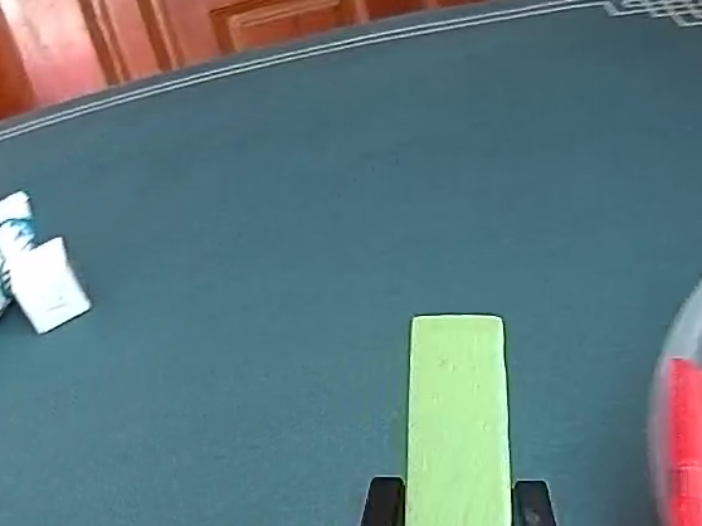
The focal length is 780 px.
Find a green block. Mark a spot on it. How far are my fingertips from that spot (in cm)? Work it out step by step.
Where the fingertips would meet: pixel (459, 513), depth ≈ 12.9 cm
Green block: pixel (461, 471), depth ≈ 10.8 cm
Ahead = object depth − fingertip depth = 10.8 − 12.9 = -2.1 cm
Right of the fingertips ≈ 0.0 cm
Down from the fingertips ≈ -1.2 cm
Straight-line distance = √(ahead² + right² + down²) = √((-2.1)² + 0.0² + (-1.2)²) = 2.4 cm
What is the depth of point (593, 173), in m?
0.37
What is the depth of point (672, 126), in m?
0.39
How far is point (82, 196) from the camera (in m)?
0.45
